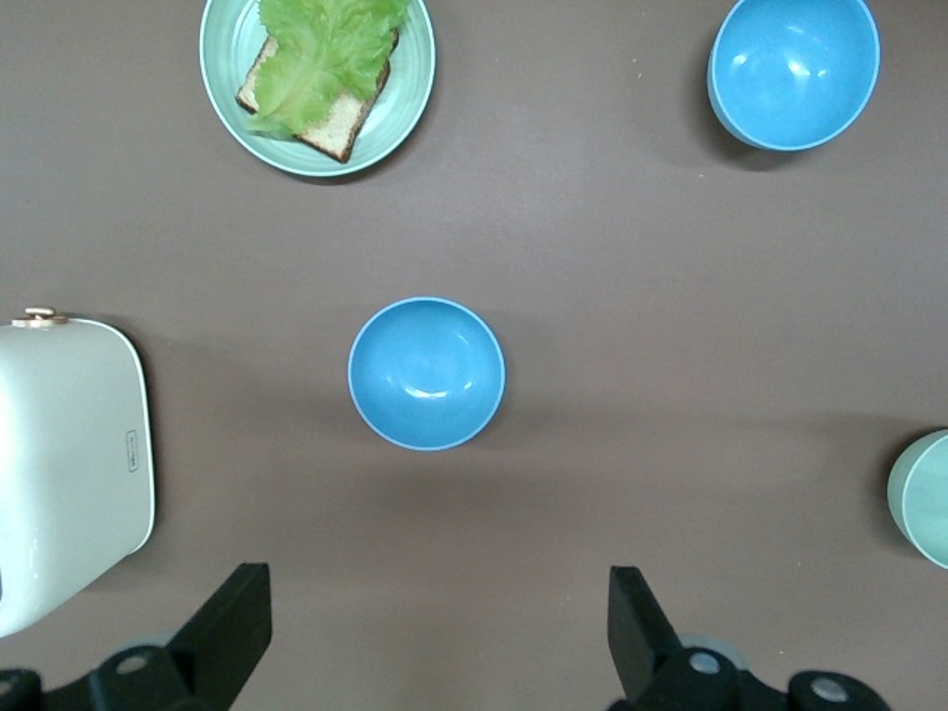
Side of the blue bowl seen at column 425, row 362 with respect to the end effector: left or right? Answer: Left.
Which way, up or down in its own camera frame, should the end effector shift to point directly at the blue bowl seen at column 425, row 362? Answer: Up.
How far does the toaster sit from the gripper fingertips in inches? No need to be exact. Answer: 16 inches.
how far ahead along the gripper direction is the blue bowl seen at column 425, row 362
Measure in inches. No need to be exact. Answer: 15 inches.
